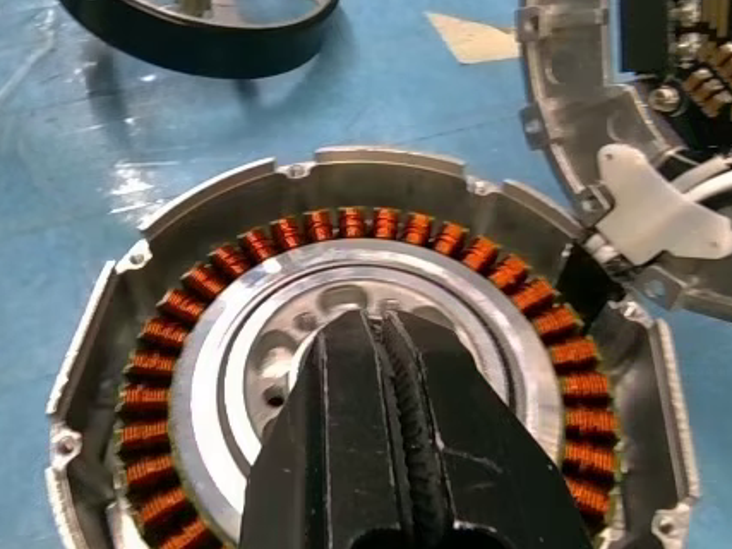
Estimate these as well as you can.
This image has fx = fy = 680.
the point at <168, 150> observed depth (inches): 7.5
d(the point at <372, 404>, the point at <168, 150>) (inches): 5.5
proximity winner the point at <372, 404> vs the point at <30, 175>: point at <372, 404>
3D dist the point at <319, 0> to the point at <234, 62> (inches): 1.5
